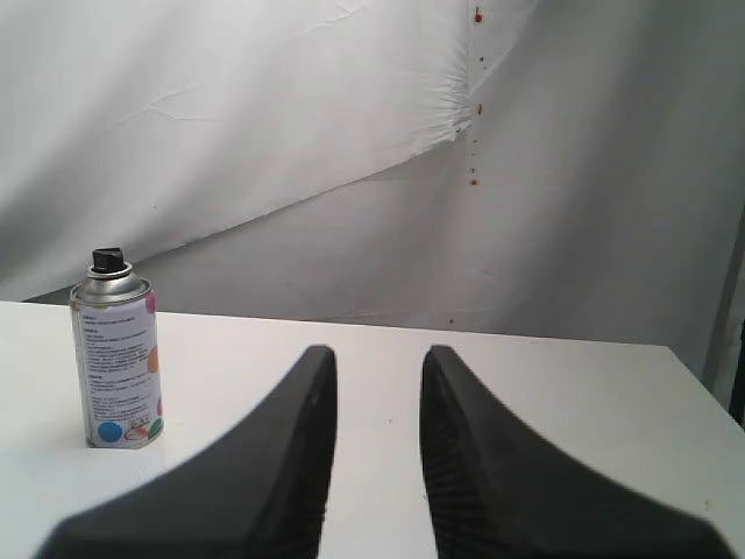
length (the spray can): 163 millimeters
